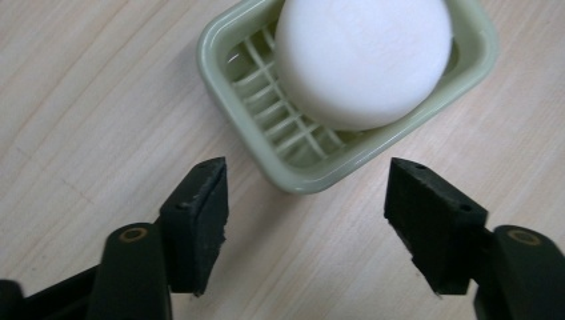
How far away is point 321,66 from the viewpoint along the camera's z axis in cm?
10.2

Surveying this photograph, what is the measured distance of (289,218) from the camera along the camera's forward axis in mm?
152

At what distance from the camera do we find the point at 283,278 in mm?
151

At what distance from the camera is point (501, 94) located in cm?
16.3

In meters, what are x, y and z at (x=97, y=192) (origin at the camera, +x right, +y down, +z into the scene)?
(-0.092, 0.016, 0.143)

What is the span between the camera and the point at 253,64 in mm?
144

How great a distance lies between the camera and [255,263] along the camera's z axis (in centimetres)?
15.0

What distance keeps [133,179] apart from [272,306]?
0.316 ft

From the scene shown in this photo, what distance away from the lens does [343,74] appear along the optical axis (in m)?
0.102

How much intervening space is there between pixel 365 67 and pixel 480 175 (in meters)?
0.109

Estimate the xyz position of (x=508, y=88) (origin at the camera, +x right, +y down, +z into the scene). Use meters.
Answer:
(0.129, -0.041, 0.163)

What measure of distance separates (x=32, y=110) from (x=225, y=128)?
3.70 inches

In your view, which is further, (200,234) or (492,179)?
(492,179)

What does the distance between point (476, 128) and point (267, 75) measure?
120 millimetres

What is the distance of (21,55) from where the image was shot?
14.0 centimetres

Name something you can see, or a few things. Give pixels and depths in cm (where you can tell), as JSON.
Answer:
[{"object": "soap", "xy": [363, 56], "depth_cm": 10.2}, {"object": "dish", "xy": [232, 51]}]

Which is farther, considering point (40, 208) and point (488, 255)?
point (40, 208)
